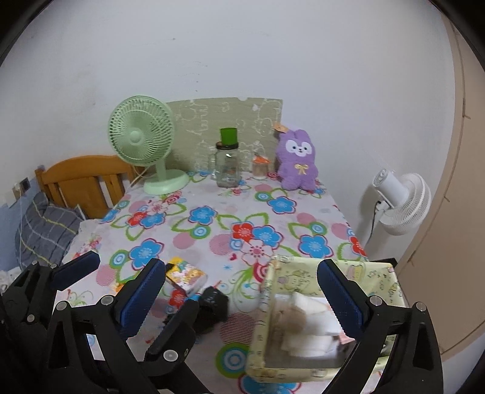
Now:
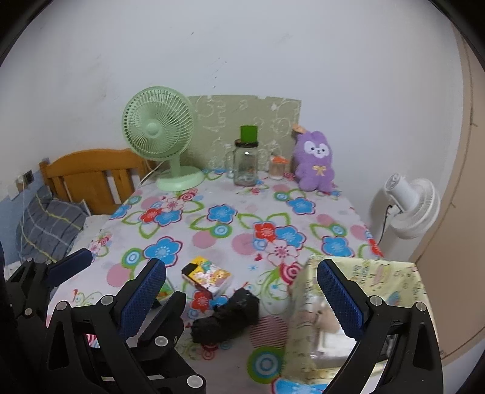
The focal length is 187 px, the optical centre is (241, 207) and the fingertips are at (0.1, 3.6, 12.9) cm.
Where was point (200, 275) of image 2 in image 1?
[176, 274]
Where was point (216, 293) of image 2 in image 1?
[190, 291]
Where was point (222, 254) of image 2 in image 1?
[199, 254]
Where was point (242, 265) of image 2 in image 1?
[217, 264]
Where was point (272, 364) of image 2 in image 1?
[240, 359]
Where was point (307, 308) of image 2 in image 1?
[262, 308]
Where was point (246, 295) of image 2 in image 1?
[214, 293]
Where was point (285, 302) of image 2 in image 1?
[255, 300]
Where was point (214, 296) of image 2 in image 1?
[188, 294]
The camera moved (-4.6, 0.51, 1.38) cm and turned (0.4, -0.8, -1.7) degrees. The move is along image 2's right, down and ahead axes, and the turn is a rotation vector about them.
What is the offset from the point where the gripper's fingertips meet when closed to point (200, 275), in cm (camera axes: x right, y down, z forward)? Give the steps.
In image 1: (176, 274)
Lens distortion: too large to triangulate
Depth ≈ 28.3 cm
Right of the camera ≈ -6.5 cm
Down from the camera ≈ 10.9 cm
From the fingertips = (right, down, depth) - fingertips = (-6.5, 10.9, 28.3) - (0.1, 3.6, 12.9) = (-6.6, 7.3, 15.4) cm
Between the fingers? no
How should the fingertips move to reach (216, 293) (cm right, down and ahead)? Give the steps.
In image 1: (190, 291)
Lens distortion: too large to triangulate
Depth ≈ 26.1 cm
Right of the camera ≈ -3.7 cm
Down from the camera ≈ 13.1 cm
From the fingertips = (right, down, depth) - fingertips = (-3.7, 13.1, 26.1) - (0.1, 3.6, 12.9) = (-3.8, 9.5, 13.2) cm
Between the fingers? no
